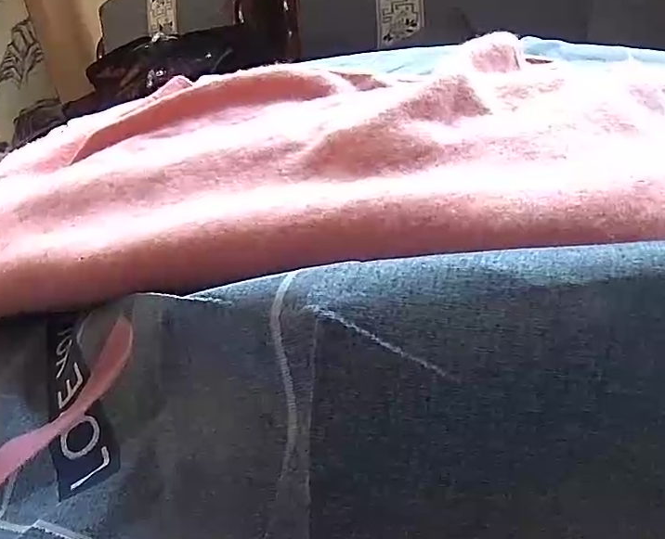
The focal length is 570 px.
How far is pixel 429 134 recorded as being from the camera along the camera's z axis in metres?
0.238

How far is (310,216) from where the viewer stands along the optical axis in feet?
0.629

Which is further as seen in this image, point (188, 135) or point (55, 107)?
point (55, 107)

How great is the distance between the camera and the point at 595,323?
0.119 meters

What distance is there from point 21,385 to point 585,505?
0.772 feet

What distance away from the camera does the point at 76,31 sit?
1956 mm

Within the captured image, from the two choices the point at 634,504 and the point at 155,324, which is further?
the point at 155,324

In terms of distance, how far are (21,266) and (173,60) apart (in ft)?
3.199

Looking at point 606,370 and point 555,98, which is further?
point 555,98

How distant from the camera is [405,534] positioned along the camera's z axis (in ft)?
0.388

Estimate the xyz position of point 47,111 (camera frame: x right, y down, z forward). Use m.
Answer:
(-1.084, -0.658, 1.949)

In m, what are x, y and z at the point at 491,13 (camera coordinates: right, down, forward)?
(0.327, -0.608, 1.194)

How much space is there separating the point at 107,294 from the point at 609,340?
0.625 ft

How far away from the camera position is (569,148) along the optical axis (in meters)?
0.200

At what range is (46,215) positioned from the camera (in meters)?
0.288

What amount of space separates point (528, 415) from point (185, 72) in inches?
43.98

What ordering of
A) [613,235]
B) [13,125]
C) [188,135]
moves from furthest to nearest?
[13,125]
[188,135]
[613,235]

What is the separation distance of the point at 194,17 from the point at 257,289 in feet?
5.366

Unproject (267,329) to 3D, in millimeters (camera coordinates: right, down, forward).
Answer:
(-17, 15, 147)

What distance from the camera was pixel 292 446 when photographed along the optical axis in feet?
0.453

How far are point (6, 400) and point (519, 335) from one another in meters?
0.222

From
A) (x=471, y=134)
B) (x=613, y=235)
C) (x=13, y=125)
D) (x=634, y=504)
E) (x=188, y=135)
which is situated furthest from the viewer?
(x=13, y=125)

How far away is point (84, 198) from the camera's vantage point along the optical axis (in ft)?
0.944
